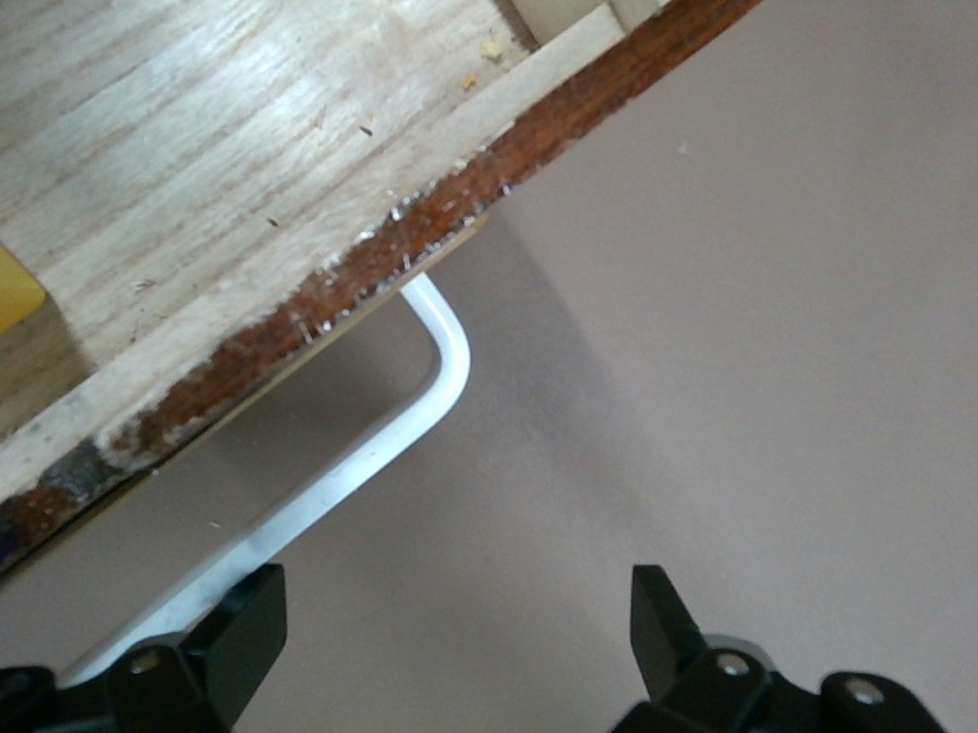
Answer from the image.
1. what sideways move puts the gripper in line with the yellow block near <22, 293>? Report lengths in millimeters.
left 169
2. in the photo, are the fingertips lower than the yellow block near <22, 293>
yes
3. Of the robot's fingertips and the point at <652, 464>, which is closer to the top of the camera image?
the point at <652, 464>
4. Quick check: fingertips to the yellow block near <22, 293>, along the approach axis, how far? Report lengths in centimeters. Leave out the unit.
6.6
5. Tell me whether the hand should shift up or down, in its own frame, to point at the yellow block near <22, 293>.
up
